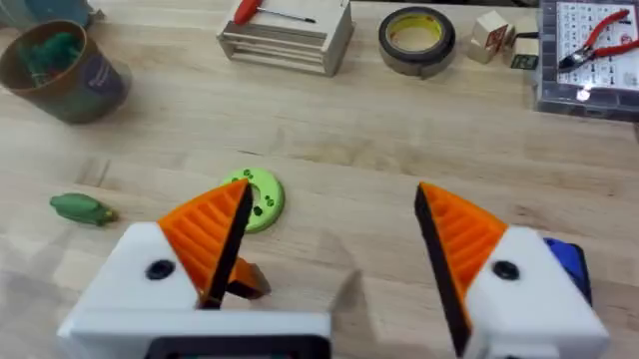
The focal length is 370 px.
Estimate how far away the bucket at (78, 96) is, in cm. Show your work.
Physical size ≈ 11.7 cm
Edges: (30, 101), (97, 49)
Apparent size = √((97 - 30)² + (101 - 49)²) = 85 px
Distance from the camera = focal length · physical size / apparent size = 370 · 11.7 / 85 = 50.9 cm
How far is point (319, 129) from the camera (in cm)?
52.1
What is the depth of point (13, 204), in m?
0.539
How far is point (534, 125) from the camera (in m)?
0.476
